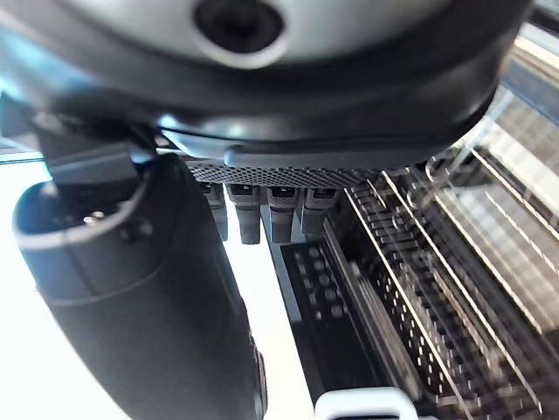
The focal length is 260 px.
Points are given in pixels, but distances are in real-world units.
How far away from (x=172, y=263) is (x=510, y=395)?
48.9 centimetres

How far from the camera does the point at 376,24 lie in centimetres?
3.9

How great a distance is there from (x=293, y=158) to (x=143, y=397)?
67mm

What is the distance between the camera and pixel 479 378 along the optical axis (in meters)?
0.357

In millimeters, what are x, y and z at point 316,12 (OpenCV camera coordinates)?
(5, -29, 37)

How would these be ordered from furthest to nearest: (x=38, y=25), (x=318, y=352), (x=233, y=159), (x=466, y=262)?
(x=466, y=262)
(x=318, y=352)
(x=233, y=159)
(x=38, y=25)

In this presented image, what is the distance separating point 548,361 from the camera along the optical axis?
0.362 metres

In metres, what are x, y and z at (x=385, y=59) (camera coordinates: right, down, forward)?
(0.018, -0.026, 0.043)

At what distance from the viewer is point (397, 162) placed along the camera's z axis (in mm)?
65

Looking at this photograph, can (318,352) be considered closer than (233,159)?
No

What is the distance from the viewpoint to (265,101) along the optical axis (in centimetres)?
4.8

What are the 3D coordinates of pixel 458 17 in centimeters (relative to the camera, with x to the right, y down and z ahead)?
(2.7, -3.0, 3.9)

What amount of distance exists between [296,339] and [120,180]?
30.5 cm

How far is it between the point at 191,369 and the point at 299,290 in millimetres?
313

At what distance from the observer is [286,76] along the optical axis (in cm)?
4.5

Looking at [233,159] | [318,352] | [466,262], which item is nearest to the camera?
[233,159]

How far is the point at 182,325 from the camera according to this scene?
5.8cm

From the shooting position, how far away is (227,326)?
0.070m

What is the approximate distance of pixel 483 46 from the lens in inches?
1.71

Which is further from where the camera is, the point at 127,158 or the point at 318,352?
the point at 318,352

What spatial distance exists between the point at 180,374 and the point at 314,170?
6.6cm

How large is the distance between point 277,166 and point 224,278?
0.106 feet

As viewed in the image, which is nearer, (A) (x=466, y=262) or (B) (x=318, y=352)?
(B) (x=318, y=352)
